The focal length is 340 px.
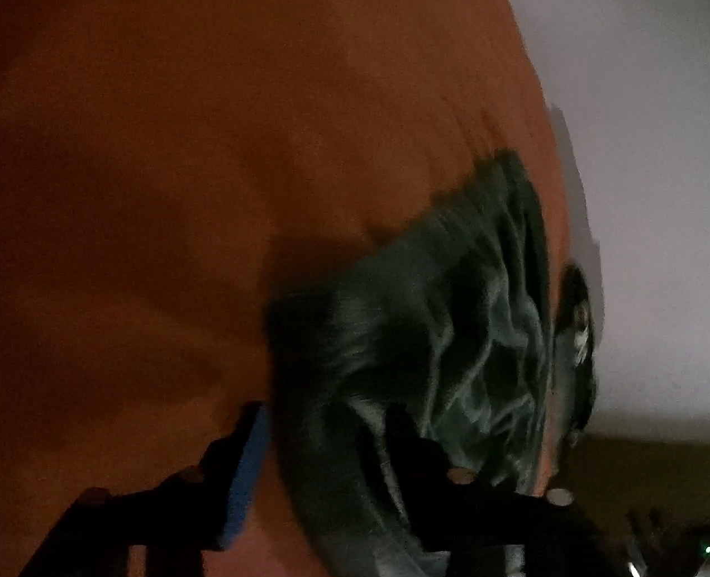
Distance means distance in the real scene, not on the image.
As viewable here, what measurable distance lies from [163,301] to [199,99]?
77 millimetres

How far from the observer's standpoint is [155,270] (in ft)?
0.320

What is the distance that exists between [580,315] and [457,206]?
2.212 ft

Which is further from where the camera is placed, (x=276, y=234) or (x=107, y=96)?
(x=276, y=234)

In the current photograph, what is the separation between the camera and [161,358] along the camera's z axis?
0.319ft

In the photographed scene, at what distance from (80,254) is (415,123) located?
22.0cm

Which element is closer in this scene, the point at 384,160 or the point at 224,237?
the point at 224,237

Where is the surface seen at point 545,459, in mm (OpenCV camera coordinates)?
(538, 451, 757)

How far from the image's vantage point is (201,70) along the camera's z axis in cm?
10.5

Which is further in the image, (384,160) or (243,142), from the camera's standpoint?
(384,160)

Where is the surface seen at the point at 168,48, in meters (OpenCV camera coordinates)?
(-0.067, -0.094, 0.093)

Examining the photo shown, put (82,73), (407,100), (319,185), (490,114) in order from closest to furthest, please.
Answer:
(82,73) < (319,185) < (407,100) < (490,114)

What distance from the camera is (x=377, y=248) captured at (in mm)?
184

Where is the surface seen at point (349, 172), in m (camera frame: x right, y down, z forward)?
(-0.002, -0.060, 0.172)

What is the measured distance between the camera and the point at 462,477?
70 millimetres

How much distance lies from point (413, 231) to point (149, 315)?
159 millimetres

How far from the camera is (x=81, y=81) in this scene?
69mm

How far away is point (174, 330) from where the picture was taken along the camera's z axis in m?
0.101

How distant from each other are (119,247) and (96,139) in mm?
38

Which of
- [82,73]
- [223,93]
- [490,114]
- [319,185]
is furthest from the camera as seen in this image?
[490,114]

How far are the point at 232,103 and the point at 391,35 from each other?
17.3 centimetres

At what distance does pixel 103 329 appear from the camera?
0.083m

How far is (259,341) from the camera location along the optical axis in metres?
0.127
